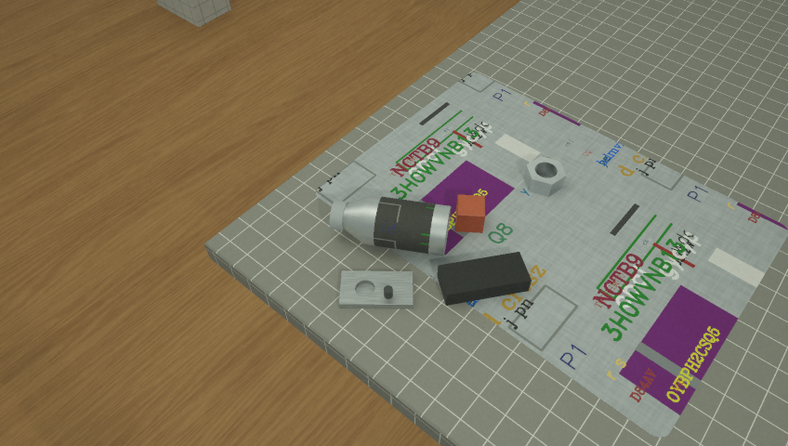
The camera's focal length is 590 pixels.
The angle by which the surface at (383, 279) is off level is 0 degrees.
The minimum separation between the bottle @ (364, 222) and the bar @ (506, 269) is 1.2 cm.
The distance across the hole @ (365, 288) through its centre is 1.9 cm.
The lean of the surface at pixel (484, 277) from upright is 90 degrees.
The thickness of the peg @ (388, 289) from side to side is 0.9 cm.
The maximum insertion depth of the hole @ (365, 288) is 0.6 cm.
